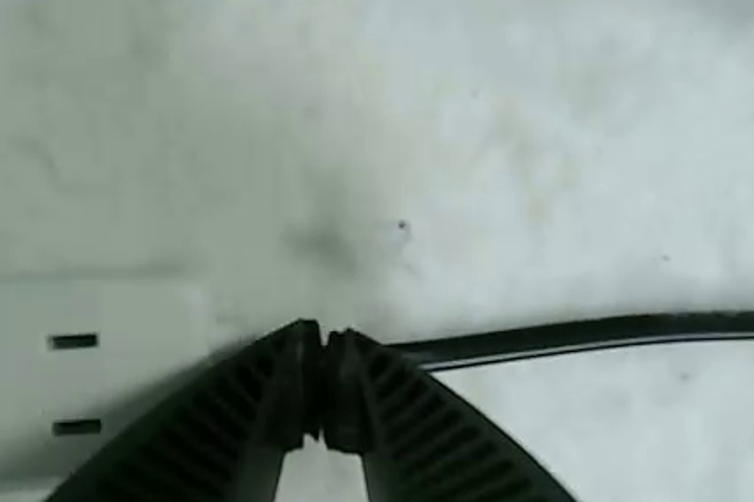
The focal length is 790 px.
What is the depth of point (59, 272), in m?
0.12
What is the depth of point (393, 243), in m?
0.13
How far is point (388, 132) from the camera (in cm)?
12.6
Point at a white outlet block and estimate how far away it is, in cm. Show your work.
Position in the image: (22, 379)
Edges: (38, 279), (50, 478)
Size in the image = √((50 − 38)² + (478 − 279)²) = 199 px
Physical size ≈ 3.1 cm
Depth = focal length × physical size ÷ size in the image = 790 × 3.1 ÷ 199 = 12.3 cm
